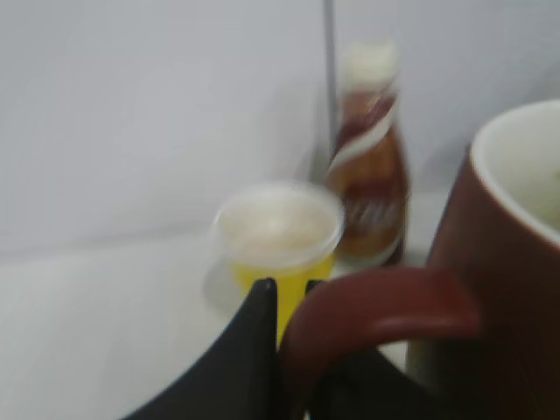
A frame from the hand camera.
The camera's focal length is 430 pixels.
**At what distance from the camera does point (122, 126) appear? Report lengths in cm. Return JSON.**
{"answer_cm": 39.2}

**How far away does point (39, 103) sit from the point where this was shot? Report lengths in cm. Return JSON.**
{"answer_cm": 37.1}

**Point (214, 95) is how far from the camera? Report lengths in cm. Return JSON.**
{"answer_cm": 39.4}

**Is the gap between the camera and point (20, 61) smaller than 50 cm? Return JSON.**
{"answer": true}

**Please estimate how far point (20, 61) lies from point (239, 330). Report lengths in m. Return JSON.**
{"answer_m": 0.359}

